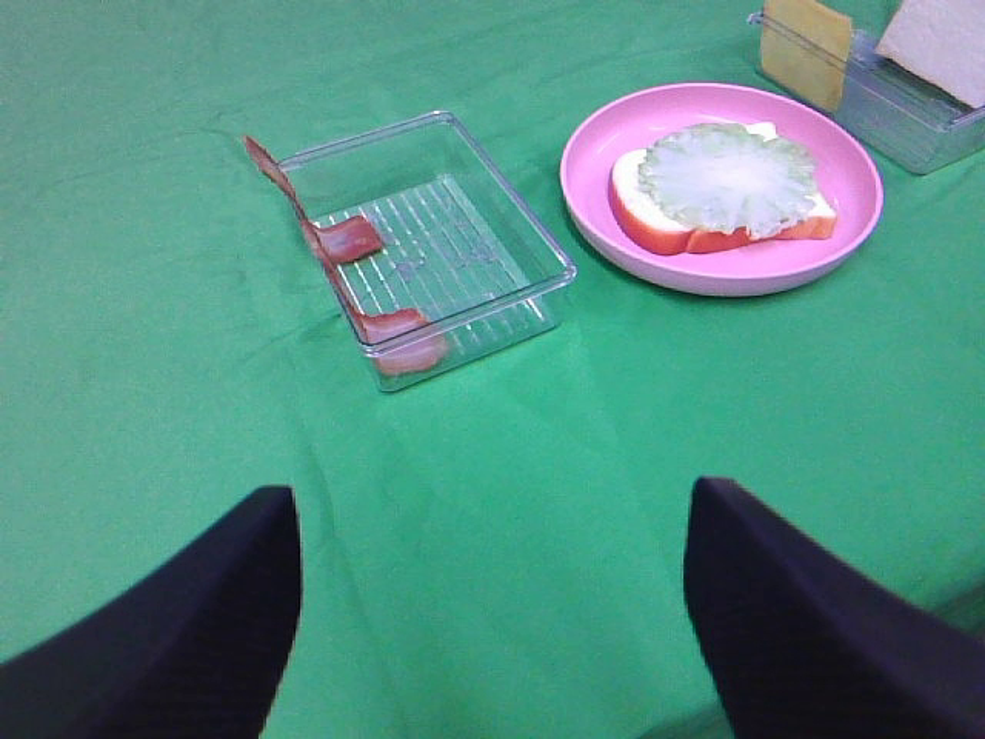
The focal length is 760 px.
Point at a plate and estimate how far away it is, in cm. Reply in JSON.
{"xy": [764, 268], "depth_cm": 49.2}
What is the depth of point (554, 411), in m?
0.43
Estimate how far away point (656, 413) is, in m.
0.43
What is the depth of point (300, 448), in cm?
42.3
